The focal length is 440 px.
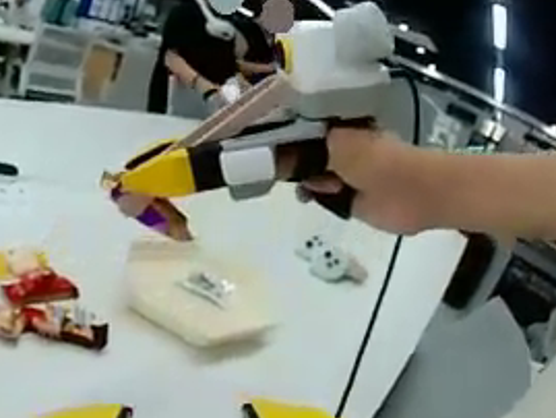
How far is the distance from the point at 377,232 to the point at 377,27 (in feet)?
3.349

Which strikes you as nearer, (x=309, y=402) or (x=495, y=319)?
(x=309, y=402)

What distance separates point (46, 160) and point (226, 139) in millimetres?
631

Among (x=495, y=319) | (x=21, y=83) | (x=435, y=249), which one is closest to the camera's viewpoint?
(x=495, y=319)

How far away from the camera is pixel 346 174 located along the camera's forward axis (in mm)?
298

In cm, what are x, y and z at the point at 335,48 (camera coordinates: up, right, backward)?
(10.6, 4.2, -28.1)

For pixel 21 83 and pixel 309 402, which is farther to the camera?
pixel 21 83

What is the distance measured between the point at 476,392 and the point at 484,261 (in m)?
3.047

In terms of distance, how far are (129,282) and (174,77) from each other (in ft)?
4.432

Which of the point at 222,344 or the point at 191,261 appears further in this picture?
the point at 191,261

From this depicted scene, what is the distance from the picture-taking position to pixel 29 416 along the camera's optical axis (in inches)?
11.13

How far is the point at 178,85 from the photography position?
1696 millimetres

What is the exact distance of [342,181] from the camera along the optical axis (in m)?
0.315

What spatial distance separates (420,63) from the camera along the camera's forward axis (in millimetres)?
5344

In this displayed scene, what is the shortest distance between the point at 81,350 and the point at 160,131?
1.059m

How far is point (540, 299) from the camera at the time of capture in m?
2.724

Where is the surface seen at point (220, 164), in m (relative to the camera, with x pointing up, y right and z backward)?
(0.029, -0.037, -0.279)

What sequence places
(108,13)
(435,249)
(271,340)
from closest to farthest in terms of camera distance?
(271,340), (435,249), (108,13)

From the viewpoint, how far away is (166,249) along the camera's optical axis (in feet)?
1.962

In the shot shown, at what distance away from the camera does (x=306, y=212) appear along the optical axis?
3.760 ft

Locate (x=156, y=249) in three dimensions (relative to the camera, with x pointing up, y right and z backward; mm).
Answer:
(-56, -166, -584)

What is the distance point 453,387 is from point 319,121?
44.5 centimetres

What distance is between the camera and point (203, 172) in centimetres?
28.0
